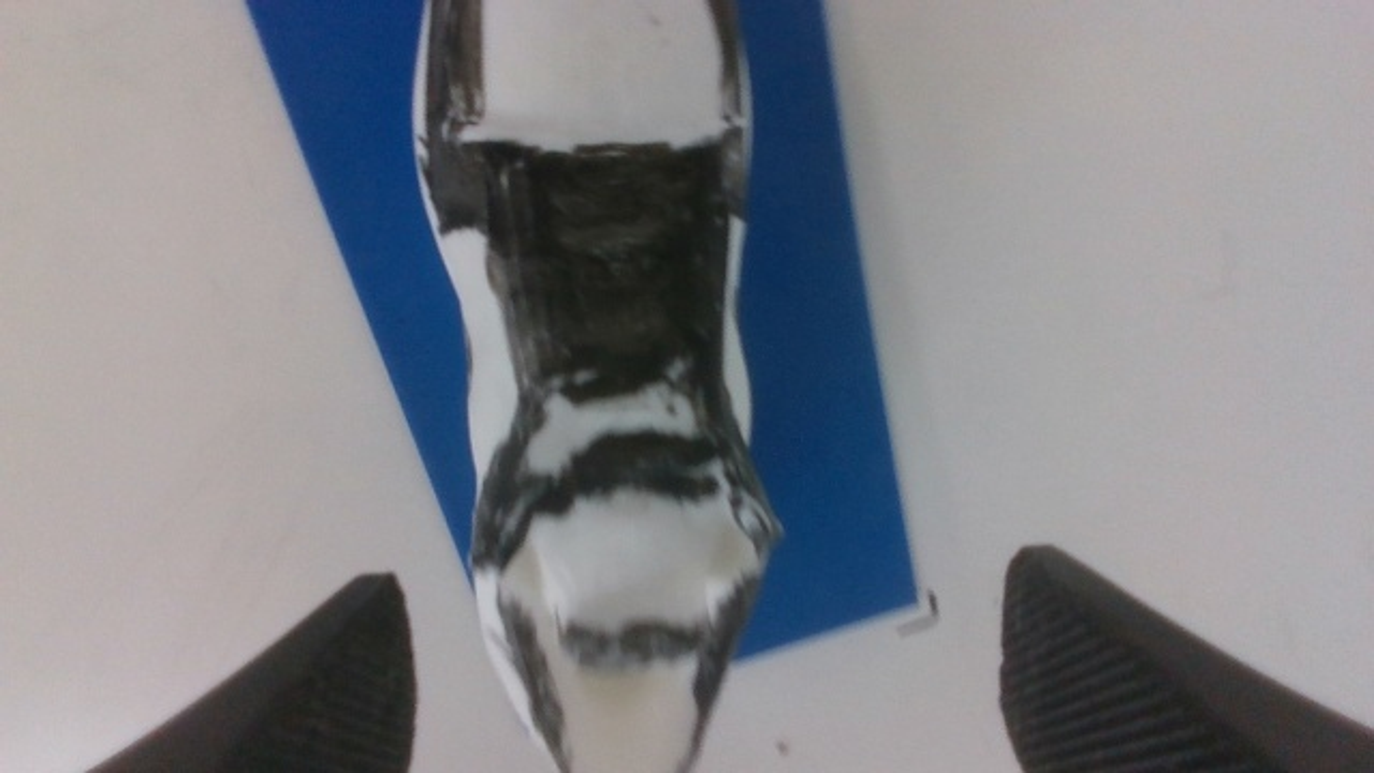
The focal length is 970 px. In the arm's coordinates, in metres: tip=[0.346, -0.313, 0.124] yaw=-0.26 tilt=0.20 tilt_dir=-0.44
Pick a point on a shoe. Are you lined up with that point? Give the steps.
Shoe: at (606, 409)
Spot straight below the gripper: (690, 528)
Gap right in the picture ~ -0.009 m
Gap up in the picture ~ 0.014 m
Picture right, in the arm's axes = (cos(yaw), sin(yaw)) = (cos(-0.26), sin(-0.26)) = (0.966, -0.257)
Picture up, in the arm's axes = (-sin(yaw), cos(yaw)) = (0.257, 0.966)
Move = gap right * picture right + gap up * picture up = -0.009 * (0.966, -0.257) + 0.014 * (0.257, 0.966) = (-0.005, 0.016) m
New position = tip + move = (0.346, -0.313) + (-0.005, 0.016) = (0.341, -0.297) m
Length of the move = sqrt((-0.005)**2 + 0.016**2) = 0.017 m
Lined up (within 0.02 m)? 0.017 < 0.02, so yes
